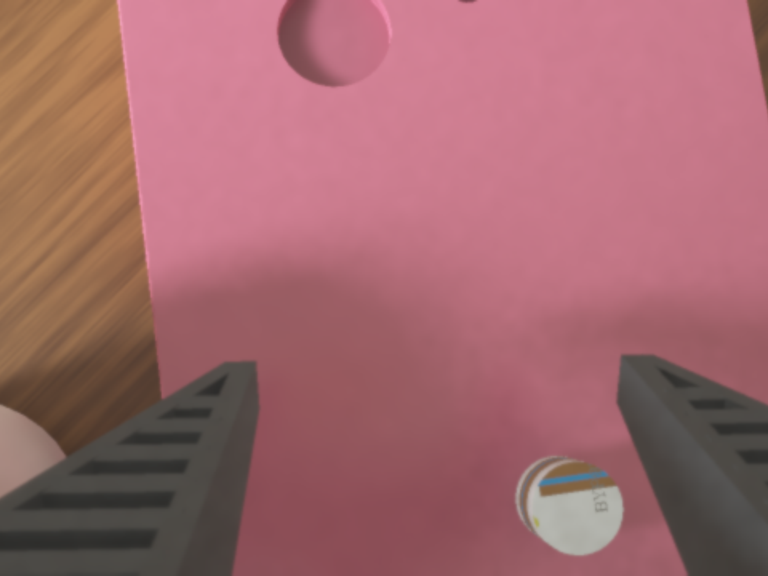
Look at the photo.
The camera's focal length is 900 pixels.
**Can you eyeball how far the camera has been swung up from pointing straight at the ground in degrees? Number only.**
7

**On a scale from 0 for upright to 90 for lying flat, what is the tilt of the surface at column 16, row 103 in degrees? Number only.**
90

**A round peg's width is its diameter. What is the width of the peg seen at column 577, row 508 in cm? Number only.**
1.7

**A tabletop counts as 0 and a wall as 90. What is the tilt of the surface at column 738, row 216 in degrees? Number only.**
0

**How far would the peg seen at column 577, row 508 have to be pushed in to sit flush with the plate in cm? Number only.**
1.5

